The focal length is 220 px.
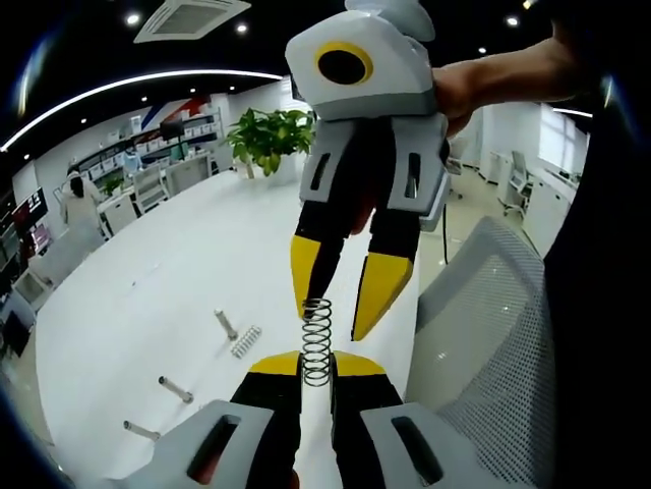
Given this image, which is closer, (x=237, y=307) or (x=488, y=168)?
(x=237, y=307)

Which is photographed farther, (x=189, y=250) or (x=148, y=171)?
(x=148, y=171)

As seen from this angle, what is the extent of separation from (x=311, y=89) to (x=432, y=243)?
7.034 ft

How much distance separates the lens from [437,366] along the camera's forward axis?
22.1cm

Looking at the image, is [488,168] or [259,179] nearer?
[259,179]

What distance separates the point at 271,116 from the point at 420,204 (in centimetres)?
77.7

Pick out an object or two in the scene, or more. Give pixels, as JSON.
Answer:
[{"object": "small spring", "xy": [316, 335]}]

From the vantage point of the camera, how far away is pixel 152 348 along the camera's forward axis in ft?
0.798

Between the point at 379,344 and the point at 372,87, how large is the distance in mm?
267

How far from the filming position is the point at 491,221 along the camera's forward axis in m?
0.195

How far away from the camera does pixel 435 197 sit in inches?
3.61

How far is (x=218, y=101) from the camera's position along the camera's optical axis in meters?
4.945

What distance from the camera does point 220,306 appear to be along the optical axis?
0.323 m

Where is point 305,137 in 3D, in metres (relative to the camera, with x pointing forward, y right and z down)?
(0.716, -0.056, -0.436)

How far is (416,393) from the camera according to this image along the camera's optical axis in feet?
0.668

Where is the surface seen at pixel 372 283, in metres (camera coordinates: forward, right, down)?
(0.099, 0.025, 0.014)

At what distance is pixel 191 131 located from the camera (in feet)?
14.609

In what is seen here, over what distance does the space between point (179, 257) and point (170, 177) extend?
56.03 inches
